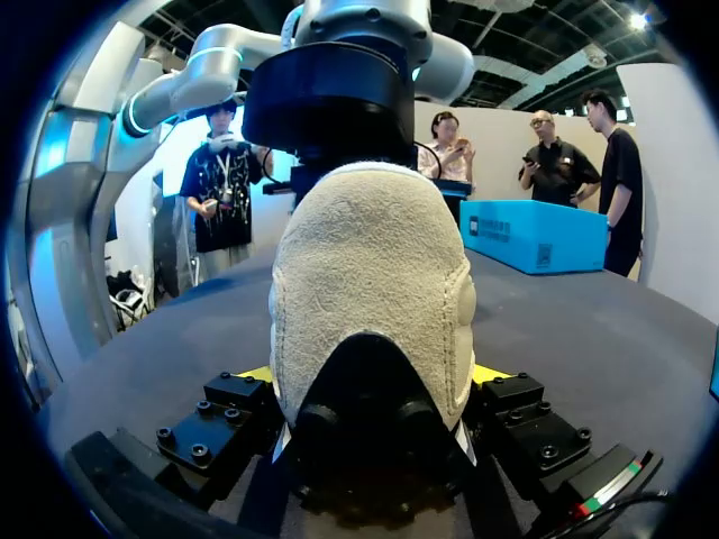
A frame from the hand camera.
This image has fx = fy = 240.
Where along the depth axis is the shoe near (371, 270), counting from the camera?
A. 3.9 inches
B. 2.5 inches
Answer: B.
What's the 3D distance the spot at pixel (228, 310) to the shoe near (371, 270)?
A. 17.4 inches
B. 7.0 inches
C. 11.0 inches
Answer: C.
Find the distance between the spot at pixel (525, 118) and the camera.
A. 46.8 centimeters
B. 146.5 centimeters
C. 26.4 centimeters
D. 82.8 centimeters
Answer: B.
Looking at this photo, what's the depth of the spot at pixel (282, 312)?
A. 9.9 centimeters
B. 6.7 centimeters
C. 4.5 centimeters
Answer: B.
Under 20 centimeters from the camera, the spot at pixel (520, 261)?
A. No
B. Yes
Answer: A.
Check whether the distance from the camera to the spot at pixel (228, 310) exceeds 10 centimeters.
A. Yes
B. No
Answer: A.
